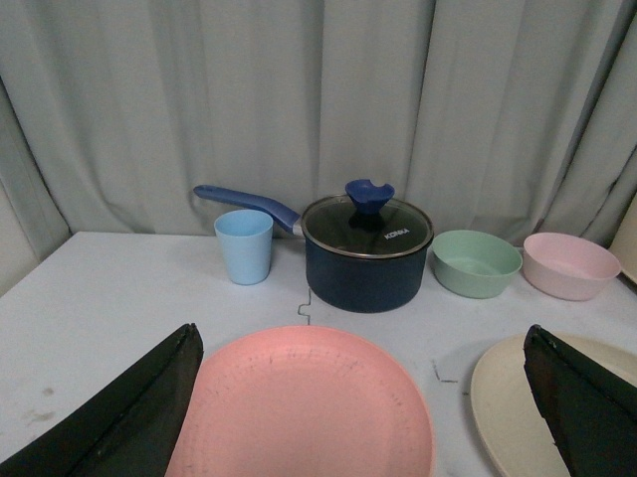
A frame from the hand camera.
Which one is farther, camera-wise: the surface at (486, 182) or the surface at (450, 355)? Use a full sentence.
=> Comparing the surface at (450, 355) and the surface at (486, 182), the more distant object is the surface at (486, 182).
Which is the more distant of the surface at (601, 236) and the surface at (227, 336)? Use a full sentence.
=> Given the surface at (601, 236) and the surface at (227, 336), the farther one from the lens is the surface at (601, 236).
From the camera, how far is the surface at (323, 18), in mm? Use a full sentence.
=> The camera is separated from the surface at (323, 18) by 446 millimetres.
